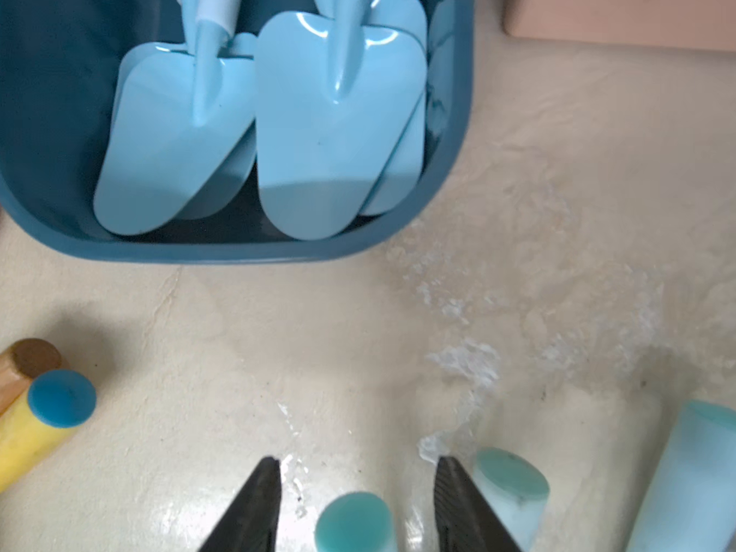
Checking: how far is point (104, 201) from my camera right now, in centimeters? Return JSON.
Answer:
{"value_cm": 14.6}
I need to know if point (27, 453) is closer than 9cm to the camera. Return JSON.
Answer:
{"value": false}
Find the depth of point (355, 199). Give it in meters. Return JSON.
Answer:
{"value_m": 0.150}
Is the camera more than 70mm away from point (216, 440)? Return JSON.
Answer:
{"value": true}
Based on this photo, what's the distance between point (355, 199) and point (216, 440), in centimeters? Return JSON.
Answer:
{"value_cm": 12.6}
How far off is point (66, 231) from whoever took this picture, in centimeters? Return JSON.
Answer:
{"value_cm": 12.0}
